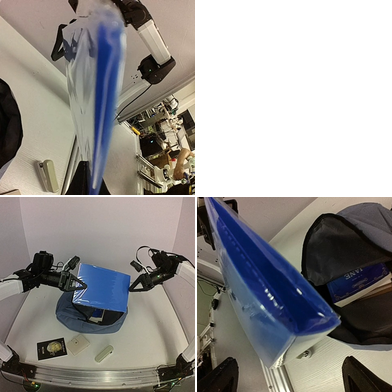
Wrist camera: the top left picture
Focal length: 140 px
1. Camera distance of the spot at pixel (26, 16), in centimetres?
56.7 centimetres
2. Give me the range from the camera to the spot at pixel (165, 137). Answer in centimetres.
343.7 centimetres
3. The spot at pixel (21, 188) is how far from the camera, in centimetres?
28.4 centimetres
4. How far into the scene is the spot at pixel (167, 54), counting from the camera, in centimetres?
40.7 centimetres
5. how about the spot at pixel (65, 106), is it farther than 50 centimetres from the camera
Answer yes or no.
yes
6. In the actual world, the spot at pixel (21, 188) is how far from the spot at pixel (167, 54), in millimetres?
602 millimetres
